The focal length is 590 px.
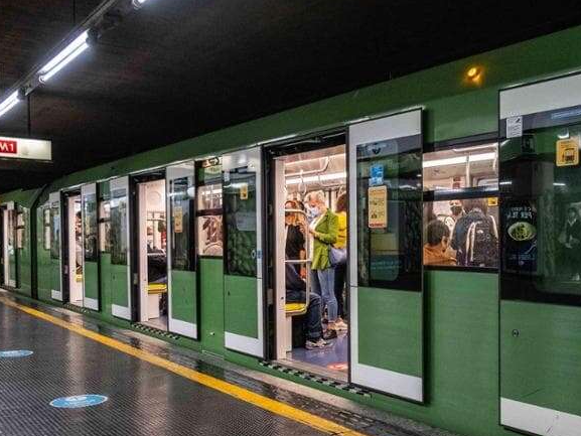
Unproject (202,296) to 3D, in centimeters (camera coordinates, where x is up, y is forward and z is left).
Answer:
(-93, 707, 103)

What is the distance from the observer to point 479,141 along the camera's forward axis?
3779mm

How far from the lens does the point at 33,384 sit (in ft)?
18.9

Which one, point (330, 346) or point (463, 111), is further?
point (330, 346)

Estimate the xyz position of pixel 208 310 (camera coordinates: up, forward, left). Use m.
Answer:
(-1.08, 6.93, 0.94)

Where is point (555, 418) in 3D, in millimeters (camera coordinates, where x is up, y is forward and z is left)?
(-1144, 3282, -1511)

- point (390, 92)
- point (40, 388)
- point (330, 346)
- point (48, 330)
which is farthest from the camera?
point (48, 330)

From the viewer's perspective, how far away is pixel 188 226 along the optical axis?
736 centimetres

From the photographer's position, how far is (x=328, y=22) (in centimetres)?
447

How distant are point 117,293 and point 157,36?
17.6ft

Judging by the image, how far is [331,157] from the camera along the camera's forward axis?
29.1 feet

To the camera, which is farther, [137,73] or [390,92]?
[137,73]

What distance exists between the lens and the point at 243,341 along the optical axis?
20.4 ft

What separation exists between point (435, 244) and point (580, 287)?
1.13 meters

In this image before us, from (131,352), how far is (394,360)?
388 centimetres

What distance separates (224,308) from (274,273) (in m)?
0.98

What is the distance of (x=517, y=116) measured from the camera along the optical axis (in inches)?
139

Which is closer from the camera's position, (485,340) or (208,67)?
(485,340)

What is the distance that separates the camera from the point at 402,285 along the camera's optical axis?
4317 millimetres

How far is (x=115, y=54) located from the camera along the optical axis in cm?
551

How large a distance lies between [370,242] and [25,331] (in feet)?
21.2

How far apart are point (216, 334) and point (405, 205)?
10.8 feet

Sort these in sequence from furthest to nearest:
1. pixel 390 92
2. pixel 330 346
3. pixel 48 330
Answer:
pixel 48 330 → pixel 330 346 → pixel 390 92
